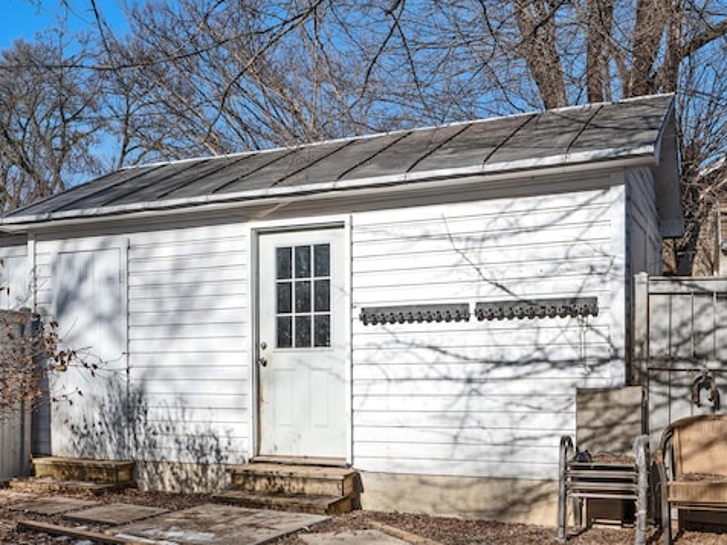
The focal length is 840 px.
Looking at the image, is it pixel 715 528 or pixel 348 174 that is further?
pixel 348 174

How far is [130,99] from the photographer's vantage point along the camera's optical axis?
20.5 meters

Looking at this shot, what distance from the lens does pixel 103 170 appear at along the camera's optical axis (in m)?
24.0

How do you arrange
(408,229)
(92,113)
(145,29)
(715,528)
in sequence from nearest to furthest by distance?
(715,528)
(408,229)
(145,29)
(92,113)

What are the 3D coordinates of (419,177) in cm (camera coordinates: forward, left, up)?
(702, -46, 78)

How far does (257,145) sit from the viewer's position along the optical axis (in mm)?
18365

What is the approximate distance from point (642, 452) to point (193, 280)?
14.6 feet

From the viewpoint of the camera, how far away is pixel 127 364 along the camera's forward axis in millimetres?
8409

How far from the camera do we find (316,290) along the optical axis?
25.4 feet

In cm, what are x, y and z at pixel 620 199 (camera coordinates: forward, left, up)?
(654, -195, 55)

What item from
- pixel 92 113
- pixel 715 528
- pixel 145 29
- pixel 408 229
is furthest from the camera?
pixel 92 113

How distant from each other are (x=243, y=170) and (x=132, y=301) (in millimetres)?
1838

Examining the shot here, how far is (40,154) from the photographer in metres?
23.9

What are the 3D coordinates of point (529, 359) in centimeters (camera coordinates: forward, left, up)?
(676, -132, -70)

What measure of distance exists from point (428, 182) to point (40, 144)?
775 inches

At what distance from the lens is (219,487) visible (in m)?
7.86

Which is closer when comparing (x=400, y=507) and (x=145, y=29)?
(x=400, y=507)

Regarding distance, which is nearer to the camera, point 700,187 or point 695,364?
point 695,364

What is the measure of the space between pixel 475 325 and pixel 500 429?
2.83ft

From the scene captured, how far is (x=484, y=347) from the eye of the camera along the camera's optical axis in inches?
273

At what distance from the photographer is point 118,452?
330 inches

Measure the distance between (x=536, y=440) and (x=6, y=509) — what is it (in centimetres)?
448

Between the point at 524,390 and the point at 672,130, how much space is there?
11.7 feet
